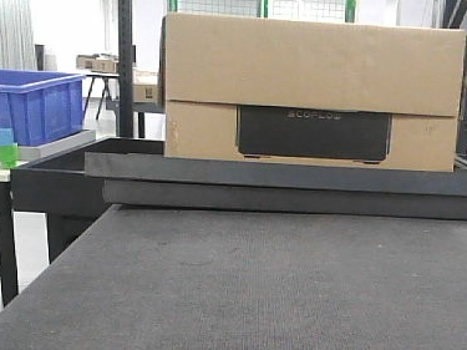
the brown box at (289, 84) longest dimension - 0.46 m
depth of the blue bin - 1.59 m
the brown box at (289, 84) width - 0.22 m
